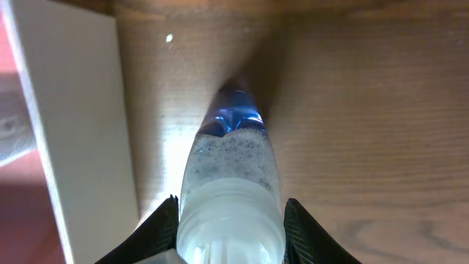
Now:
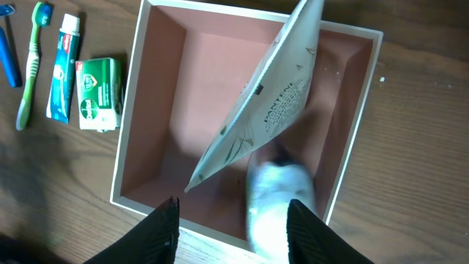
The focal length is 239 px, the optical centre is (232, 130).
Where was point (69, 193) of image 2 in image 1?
out of view
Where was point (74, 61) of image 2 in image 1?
out of view
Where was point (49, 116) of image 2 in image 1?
out of view
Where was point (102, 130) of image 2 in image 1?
out of view
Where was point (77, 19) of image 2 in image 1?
out of view
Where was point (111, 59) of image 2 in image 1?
out of view
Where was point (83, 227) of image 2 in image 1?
out of view
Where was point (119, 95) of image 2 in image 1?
out of view
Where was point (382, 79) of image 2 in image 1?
[168, 38]
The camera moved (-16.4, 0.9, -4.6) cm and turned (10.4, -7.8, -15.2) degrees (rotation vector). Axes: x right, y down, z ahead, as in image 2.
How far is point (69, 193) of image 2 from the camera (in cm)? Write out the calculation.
Same point in image 1: out of view, so can't triangulate
Depth ≈ 35.0 cm
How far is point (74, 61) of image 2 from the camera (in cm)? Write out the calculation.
Same point in image 1: out of view, so can't triangulate
Depth ≈ 31.6 cm
